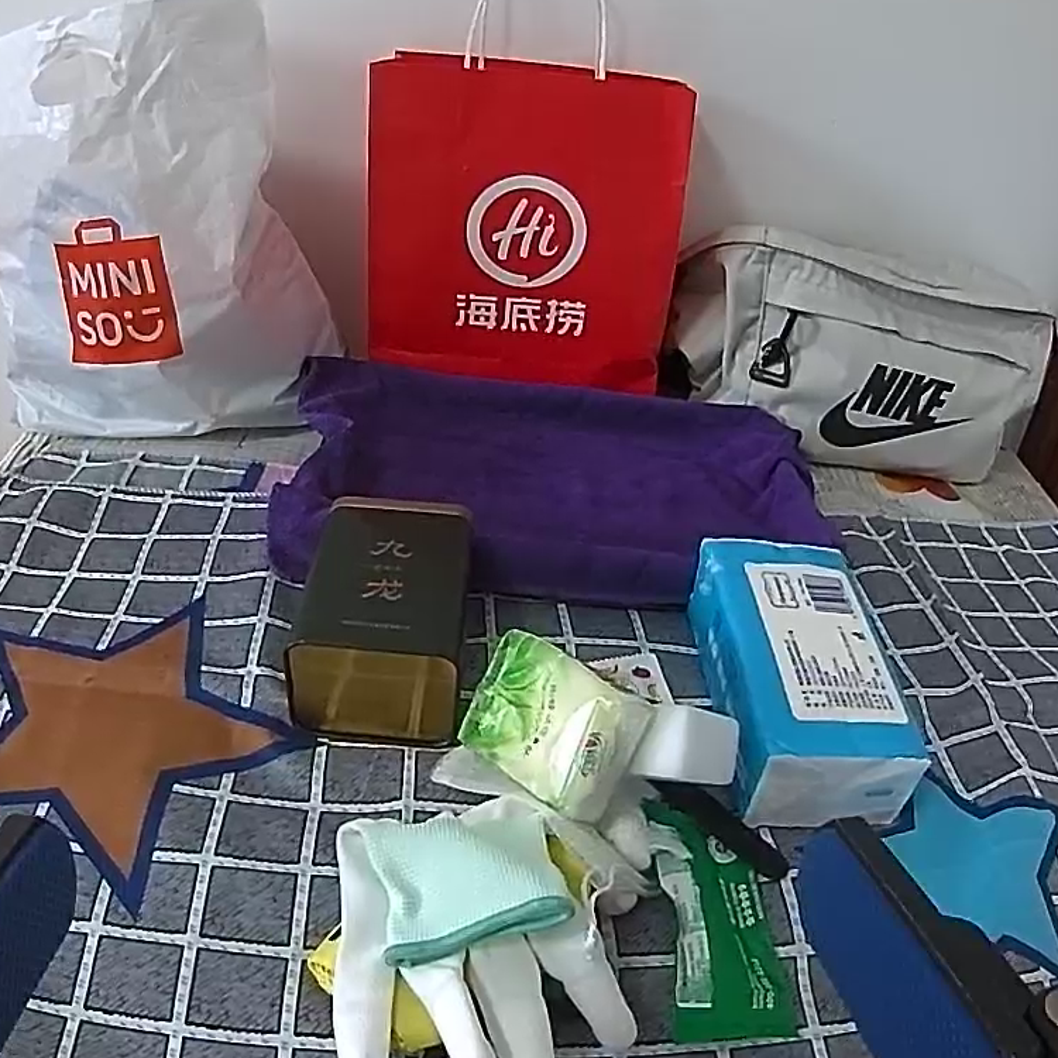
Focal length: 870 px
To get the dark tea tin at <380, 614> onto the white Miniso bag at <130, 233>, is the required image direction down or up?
up
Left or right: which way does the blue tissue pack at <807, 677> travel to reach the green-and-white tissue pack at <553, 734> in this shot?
left
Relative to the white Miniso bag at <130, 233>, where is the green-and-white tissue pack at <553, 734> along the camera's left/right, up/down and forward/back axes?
right by 24.1 centimeters; down by 28.0 centimeters; back by 15.3 centimeters
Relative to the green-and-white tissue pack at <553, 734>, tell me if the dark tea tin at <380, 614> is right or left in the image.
left
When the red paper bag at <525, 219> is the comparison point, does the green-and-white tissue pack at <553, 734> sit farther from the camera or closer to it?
closer
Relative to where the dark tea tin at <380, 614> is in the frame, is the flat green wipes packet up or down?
down
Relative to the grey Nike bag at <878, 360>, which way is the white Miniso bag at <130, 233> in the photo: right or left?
left
